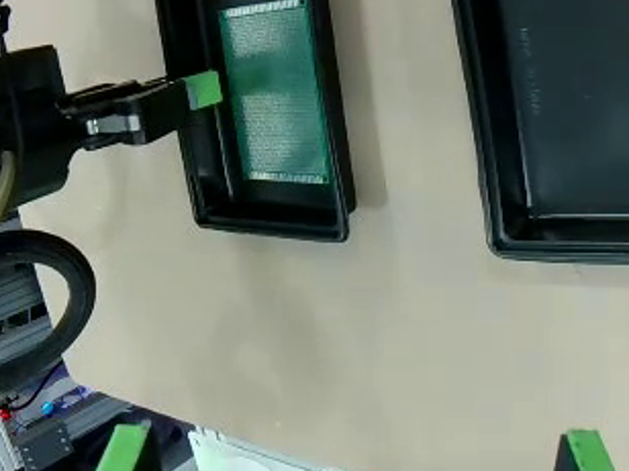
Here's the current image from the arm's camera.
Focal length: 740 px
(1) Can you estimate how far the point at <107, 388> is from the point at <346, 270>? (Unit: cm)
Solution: 40.7
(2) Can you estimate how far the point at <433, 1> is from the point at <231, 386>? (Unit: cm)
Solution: 37.2
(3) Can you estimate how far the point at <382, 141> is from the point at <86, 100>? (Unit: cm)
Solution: 17.9
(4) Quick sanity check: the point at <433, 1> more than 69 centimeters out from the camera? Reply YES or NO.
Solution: NO
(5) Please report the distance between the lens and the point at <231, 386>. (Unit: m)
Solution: 0.612
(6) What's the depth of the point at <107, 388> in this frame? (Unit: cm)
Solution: 77.0
